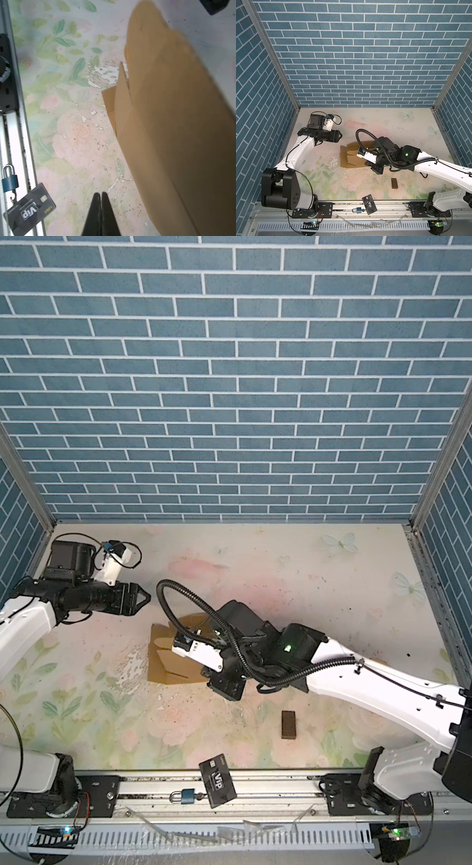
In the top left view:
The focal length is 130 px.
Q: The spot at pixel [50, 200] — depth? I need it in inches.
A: 9.3 inches
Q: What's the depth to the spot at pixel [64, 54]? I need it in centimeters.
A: 32.5 centimeters
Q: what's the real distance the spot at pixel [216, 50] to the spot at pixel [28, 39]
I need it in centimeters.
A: 48.2 centimeters
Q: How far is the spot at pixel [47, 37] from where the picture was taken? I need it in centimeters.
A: 33.1 centimeters
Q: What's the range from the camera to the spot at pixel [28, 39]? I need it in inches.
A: 12.7 inches
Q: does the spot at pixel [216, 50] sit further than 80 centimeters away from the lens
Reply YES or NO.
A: NO
